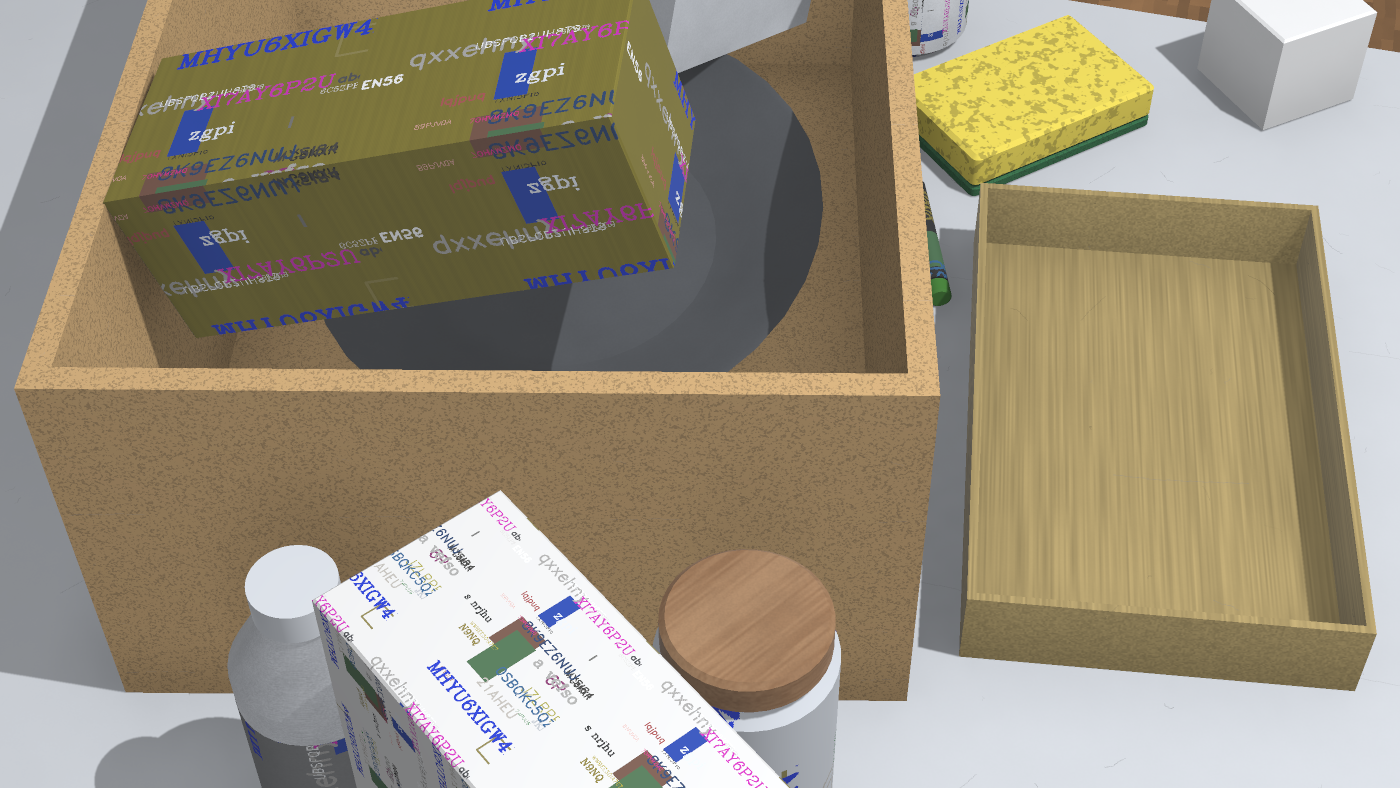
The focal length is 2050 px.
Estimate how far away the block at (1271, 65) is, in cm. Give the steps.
Physical span ≈ 7.9 cm
Endpoints: (1198, 65), (1362, 65)
Span in pixels = 1362 - 1198 = 164 px
Distance = focal length · physical span / span in pixels = 2050 · 7.9 / 164 = 98.8 cm
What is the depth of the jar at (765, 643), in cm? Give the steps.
Physical span ≈ 6.7 cm
Endpoints: (690, 566), (836, 716)
Span in pixels = √((836 - 690)² + (716 - 566)²) = 209 px
Distance = focal length · physical span / span in pixels = 2050 · 6.7 / 209 = 65.7 cm
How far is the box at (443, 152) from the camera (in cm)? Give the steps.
Physical span ≈ 21.4 cm
Endpoints: (103, 202), (693, 116)
Span in pixels = √((693 - 103)² + (202 - 116)²) = 596 px
Distance = focal length · physical span / span in pixels = 2050 · 21.4 / 596 = 73.6 cm
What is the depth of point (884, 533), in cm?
71.0
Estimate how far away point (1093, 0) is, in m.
2.275
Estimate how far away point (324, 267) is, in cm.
74.1
